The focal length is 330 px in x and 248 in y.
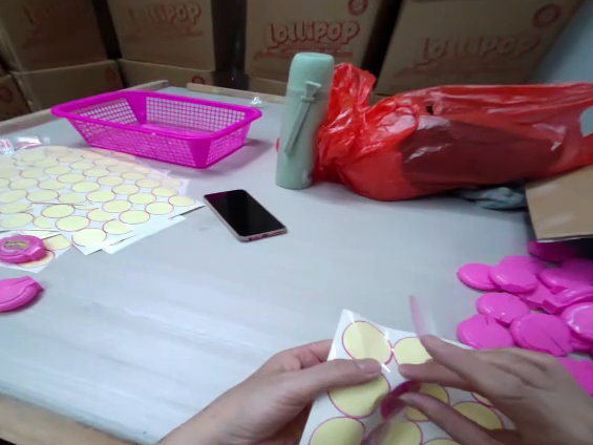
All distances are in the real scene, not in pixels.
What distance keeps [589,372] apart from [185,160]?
0.695 meters

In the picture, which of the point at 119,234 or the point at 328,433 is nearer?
the point at 328,433

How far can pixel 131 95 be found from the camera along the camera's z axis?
811mm

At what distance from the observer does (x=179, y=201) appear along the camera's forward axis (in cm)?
52.7

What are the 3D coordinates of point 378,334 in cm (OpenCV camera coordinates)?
(6.1, 11.1, 23.4)

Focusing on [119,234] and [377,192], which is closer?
[119,234]

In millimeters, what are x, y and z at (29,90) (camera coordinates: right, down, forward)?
(-965, -621, 1246)

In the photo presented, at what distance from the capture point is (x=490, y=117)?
531mm

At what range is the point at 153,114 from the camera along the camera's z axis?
0.831 metres

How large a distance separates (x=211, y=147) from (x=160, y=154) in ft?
0.334

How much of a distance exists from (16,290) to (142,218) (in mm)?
200

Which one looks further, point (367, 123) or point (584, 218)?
point (367, 123)

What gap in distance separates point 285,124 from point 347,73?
176 mm

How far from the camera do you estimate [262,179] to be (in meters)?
0.635

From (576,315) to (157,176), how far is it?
64.5 centimetres

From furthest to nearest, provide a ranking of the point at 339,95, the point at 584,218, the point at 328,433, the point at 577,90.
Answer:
the point at 339,95 > the point at 577,90 > the point at 584,218 > the point at 328,433

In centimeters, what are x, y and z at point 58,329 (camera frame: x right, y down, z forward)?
(-24.3, 14.4, 30.0)

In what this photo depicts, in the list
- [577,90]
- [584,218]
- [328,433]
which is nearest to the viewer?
[328,433]

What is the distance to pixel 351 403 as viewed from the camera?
18.8 centimetres

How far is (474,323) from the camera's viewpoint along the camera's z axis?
353 mm

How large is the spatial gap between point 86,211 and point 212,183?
21.7 cm

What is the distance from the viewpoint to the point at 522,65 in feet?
4.073

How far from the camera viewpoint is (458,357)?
0.164 meters
